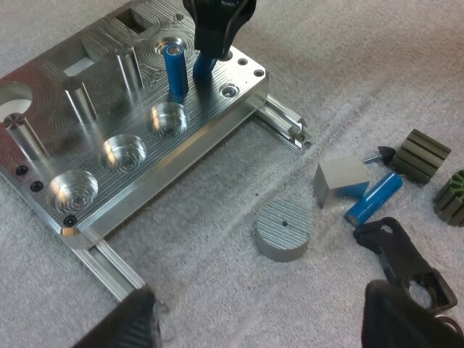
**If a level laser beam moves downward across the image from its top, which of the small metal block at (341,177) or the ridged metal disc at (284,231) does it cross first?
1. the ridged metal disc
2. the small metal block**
2. the small metal block

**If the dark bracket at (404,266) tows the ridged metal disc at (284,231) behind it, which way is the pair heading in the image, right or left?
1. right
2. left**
1. right

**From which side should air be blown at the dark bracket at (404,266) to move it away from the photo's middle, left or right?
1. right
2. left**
2. left

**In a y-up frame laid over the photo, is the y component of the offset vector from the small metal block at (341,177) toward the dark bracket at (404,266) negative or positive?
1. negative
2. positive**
1. negative

